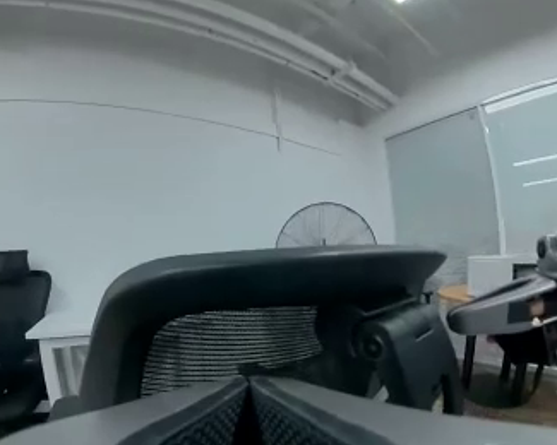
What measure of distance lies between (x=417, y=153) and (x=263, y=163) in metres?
1.809

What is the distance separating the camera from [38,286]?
3.518ft

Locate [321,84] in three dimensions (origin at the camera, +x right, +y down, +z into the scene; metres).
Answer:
(0.555, -1.738, 3.095)

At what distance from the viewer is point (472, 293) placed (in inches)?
56.72

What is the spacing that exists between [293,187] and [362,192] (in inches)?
43.92

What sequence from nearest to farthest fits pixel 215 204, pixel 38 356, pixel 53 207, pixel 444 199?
pixel 38 356 → pixel 53 207 → pixel 215 204 → pixel 444 199

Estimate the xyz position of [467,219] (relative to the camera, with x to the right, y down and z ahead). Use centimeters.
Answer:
(189.1, -6.3, 232.7)

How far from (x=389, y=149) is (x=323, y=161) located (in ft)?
3.141

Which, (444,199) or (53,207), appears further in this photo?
(444,199)

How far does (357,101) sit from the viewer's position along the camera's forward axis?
350.6 centimetres

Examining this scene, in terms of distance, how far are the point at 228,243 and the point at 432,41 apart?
3343 mm

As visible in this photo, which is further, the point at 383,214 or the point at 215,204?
the point at 383,214

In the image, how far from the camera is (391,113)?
120.62 inches

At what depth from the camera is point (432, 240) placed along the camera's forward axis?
2582 millimetres

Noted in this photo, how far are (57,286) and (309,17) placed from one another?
3566mm

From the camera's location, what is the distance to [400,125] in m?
2.974

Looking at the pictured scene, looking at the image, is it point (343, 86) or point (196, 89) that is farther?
point (343, 86)

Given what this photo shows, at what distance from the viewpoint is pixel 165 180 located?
5.772 ft

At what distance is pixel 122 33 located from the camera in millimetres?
1725

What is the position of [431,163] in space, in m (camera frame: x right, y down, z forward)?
(1.680, -0.673, 2.665)

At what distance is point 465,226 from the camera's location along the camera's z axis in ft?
7.653

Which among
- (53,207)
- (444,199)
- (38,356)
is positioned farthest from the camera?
(444,199)

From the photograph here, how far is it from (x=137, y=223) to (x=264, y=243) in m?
1.036
